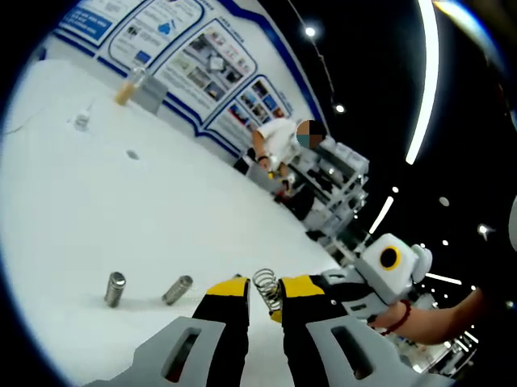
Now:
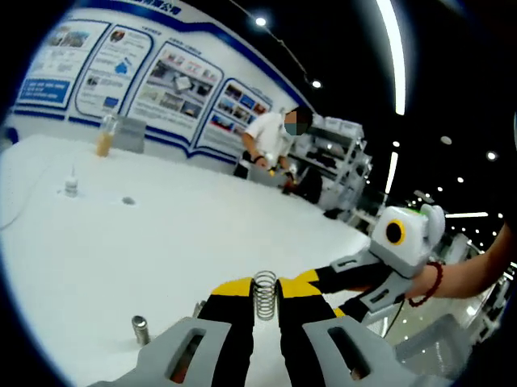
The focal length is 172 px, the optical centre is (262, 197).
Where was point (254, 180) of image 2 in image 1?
[252, 178]
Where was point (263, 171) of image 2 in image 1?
[263, 172]
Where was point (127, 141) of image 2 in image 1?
[145, 99]
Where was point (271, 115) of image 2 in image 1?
[286, 122]
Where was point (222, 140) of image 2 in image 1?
[233, 131]
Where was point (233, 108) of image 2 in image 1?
[254, 104]
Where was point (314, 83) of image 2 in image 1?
[338, 107]
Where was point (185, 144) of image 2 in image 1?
[197, 122]
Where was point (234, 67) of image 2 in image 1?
[269, 65]
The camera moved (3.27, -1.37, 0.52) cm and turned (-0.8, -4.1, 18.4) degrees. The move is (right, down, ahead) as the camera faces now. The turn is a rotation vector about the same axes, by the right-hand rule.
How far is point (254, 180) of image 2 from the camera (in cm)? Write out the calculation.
In image 1: (252, 178)
Lens distortion: small
Corrected for the turn = (252, 178) rotated by (0.8, 4.1, -18.4) degrees = (258, 178)
Shift in x = 258 - 254 = 4 px, too small to triangulate
Depth by eye: about 152.2 cm
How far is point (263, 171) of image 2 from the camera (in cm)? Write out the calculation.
In image 1: (263, 172)
Lens distortion: small
Corrected for the turn = (263, 172) rotated by (0.8, 4.1, -18.4) degrees = (267, 169)
Shift in x = 267 - 263 = 4 px, too small to triangulate
Depth by eye: about 154.4 cm
